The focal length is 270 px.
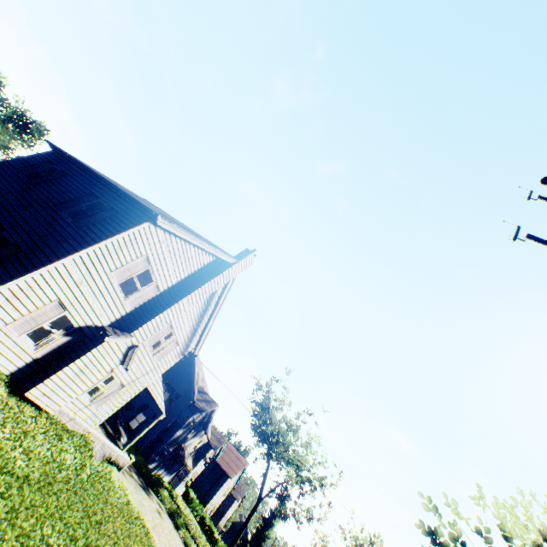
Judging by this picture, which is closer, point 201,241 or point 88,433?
point 201,241

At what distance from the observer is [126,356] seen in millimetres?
13156

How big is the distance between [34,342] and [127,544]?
10891mm

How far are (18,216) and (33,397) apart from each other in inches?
282

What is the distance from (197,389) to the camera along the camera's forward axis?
108 ft

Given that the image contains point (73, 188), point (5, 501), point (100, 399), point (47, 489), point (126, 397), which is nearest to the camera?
point (5, 501)

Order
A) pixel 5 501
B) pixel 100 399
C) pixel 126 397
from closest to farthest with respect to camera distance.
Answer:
1. pixel 5 501
2. pixel 100 399
3. pixel 126 397

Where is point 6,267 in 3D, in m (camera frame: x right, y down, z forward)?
(-8.79, -0.21, 9.00)

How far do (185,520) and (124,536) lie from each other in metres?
21.8

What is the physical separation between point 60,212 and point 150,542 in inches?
733

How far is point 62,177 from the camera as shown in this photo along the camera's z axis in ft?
44.5

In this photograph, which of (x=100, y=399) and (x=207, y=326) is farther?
(x=207, y=326)

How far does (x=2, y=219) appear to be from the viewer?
35.6 feet

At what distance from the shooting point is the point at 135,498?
59.9 ft

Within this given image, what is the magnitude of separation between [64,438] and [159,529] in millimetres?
11981

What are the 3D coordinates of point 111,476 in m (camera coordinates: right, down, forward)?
(-9.60, 12.03, 16.20)

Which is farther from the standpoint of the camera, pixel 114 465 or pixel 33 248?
pixel 114 465

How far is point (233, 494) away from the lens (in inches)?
2704

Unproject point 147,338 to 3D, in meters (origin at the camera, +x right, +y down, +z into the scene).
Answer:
(-6.70, 3.48, 14.54)

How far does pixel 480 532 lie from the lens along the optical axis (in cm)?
375

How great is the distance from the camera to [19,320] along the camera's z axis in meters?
9.23

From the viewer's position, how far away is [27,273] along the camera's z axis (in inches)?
348

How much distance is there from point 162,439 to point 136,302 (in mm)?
22663
